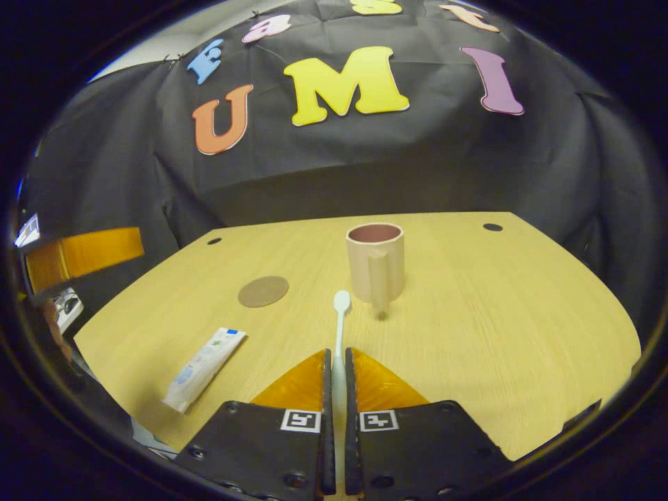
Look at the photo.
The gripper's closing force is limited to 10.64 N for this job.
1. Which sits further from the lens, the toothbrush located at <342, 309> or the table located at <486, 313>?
Farther: the table
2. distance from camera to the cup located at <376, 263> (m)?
About 0.225 m.
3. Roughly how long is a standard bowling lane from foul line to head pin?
About 18 metres (60 feet).
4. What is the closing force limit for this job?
The closing force limit is 10.64 N.
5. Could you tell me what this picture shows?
A wide-angle view from a gripper over a light wooden table with a pale mug, a white tube and a flat brown disc, in front of a black cloth decorated with colourful letters.
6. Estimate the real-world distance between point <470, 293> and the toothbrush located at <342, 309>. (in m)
~0.202 m
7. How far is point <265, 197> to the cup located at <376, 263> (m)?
Approximately 0.609 m.
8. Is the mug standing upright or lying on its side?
The mug is standing upright.
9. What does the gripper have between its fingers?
It is holding a toothbrush.
